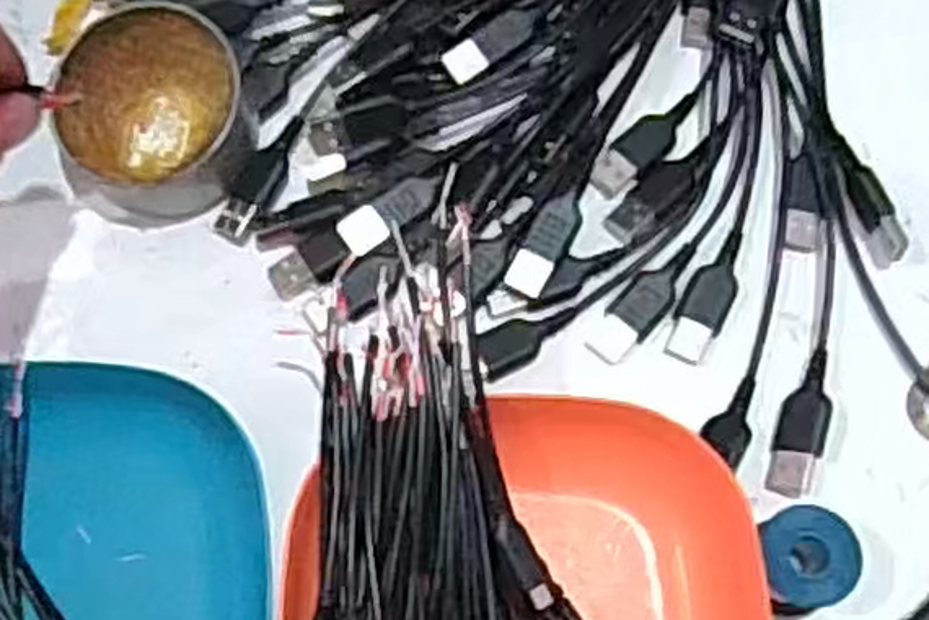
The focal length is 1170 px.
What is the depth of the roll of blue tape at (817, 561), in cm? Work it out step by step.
Opposite edges: (799, 503), (799, 618)
Real size ≈ 3.5 cm
Apparent size = 618 - 503 = 115 px
Depth = focal length × real size / apparent size = 1170 × 3.5 / 115 = 35.6 cm
